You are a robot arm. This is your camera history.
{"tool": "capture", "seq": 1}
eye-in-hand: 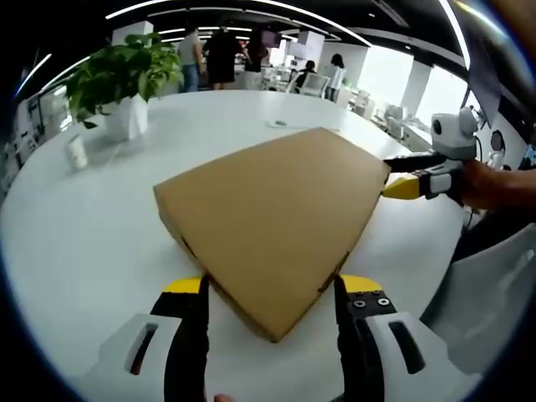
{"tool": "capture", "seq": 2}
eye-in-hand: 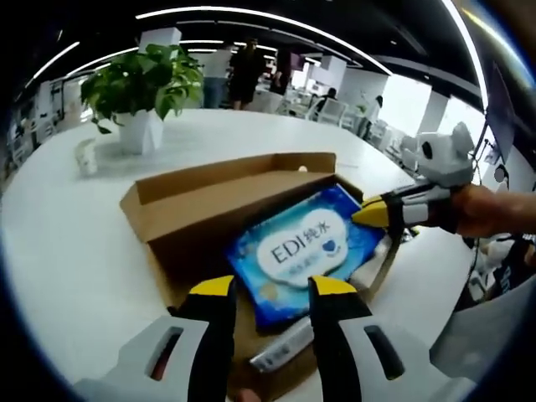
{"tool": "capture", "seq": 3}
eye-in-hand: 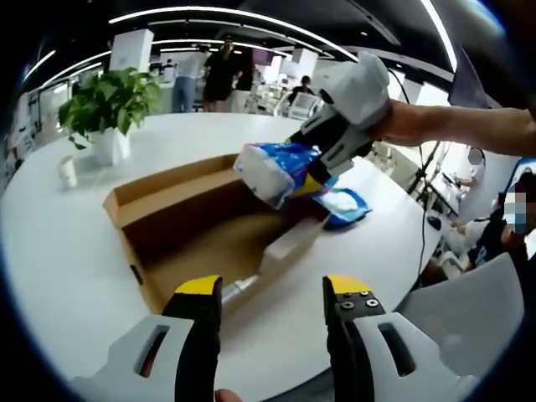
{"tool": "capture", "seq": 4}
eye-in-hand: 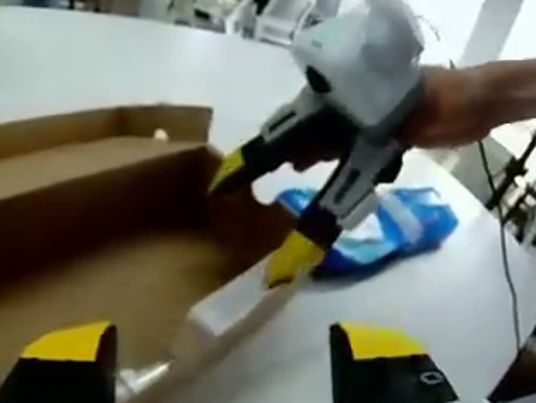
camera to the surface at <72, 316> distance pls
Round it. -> Roughly 24cm
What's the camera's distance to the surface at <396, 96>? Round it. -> Roughly 20cm
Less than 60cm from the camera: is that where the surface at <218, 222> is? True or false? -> True
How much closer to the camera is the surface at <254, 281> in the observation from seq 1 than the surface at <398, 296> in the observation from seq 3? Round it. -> 17cm
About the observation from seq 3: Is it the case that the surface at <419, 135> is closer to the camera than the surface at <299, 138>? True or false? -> True
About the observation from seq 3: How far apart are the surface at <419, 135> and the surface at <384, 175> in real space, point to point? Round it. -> Roughly 74cm
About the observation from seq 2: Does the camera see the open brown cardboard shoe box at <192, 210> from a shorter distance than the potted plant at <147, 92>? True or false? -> True
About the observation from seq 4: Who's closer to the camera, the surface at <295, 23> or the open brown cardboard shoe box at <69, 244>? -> The open brown cardboard shoe box at <69, 244>
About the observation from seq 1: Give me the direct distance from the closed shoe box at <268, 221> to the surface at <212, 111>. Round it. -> Roughly 58cm
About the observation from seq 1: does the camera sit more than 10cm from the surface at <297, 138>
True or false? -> True
